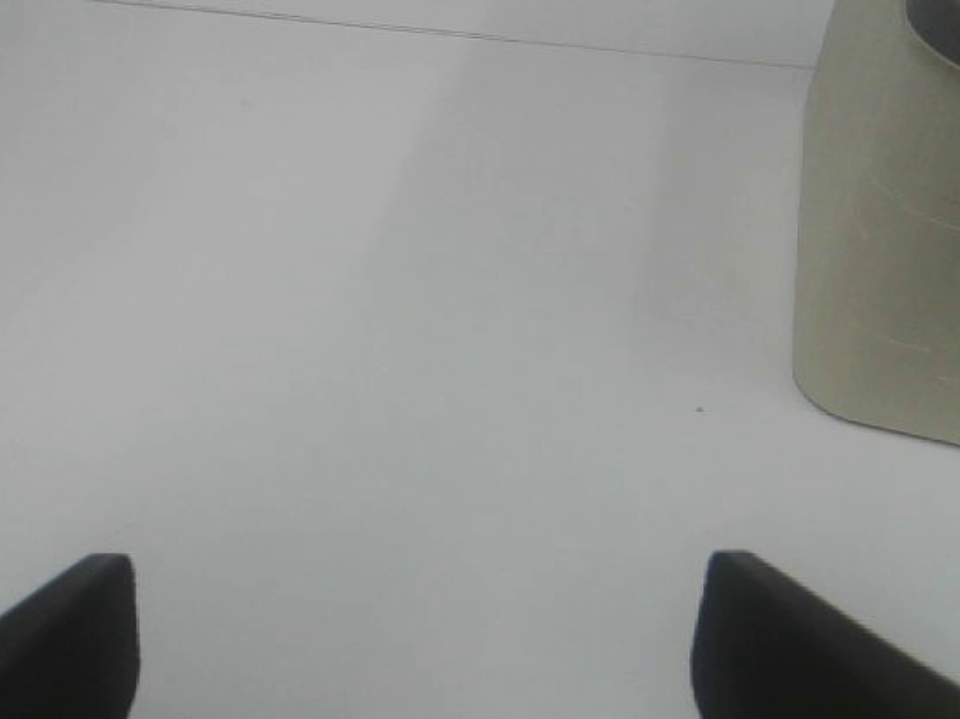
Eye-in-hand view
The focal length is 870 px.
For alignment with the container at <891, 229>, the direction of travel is right.
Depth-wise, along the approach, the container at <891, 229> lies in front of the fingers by 257mm.
